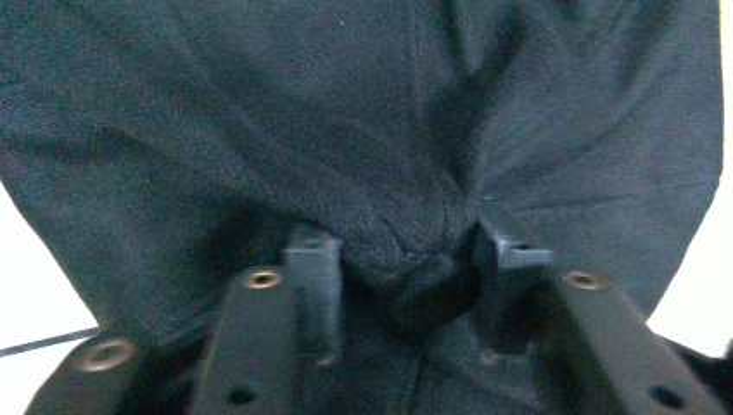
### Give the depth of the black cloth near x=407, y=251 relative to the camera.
3.7 inches

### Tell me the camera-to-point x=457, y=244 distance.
3.7 inches

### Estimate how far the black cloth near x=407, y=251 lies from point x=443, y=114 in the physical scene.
1.7 inches

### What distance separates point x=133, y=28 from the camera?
3.7 inches

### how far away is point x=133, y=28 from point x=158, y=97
0.7 inches

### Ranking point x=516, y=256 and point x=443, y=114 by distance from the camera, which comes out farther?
point x=443, y=114

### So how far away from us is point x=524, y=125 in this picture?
4.7 inches

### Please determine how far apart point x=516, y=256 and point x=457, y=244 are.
0.7 inches

